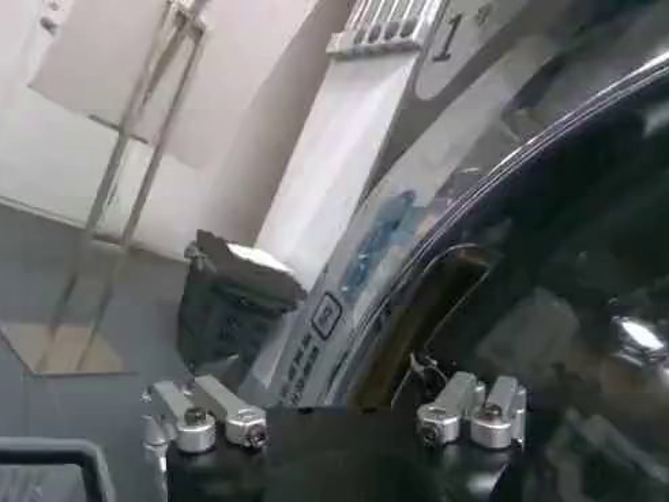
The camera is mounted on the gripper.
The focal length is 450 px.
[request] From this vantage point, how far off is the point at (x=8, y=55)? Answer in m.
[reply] I'd say 2.34 m.
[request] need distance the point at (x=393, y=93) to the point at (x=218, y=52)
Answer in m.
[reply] Looks like 0.60 m.
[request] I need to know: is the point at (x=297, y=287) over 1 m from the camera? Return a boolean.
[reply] true
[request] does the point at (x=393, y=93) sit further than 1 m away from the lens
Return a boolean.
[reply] true
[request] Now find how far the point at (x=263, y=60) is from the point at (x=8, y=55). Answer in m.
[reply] Looks like 1.92 m.
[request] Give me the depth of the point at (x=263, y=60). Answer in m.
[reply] Depth: 1.37 m.
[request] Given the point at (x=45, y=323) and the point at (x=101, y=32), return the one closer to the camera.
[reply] The point at (x=101, y=32) is closer.
